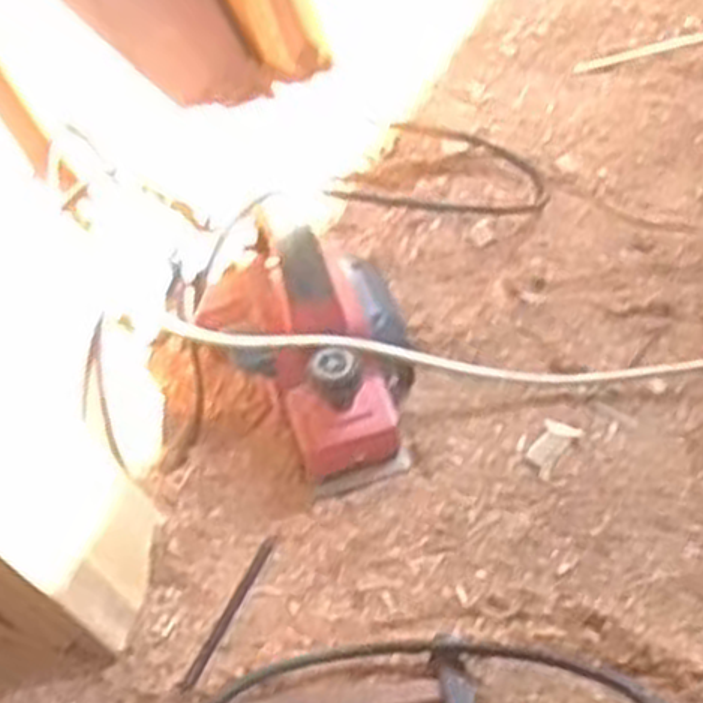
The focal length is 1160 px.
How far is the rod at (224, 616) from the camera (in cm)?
84.9
